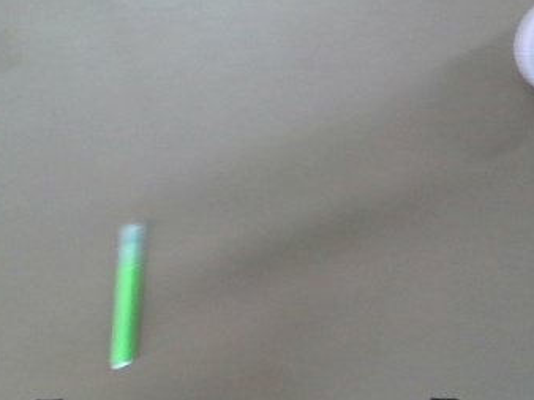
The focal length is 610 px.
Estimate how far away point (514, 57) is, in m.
0.513
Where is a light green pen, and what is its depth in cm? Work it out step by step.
Position in the image: (133, 233)
Opposite edges: (124, 368), (132, 223)
Size in the image = sqrt((132 - 124)**2 + (368 - 223)**2) = 145 px
True size ~ 13.4 cm
Distance from the camera = focal length * true size / size in the image = 610 * 13.4 / 145 = 56.4 cm
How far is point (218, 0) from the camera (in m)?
0.496
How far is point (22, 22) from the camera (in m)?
0.495
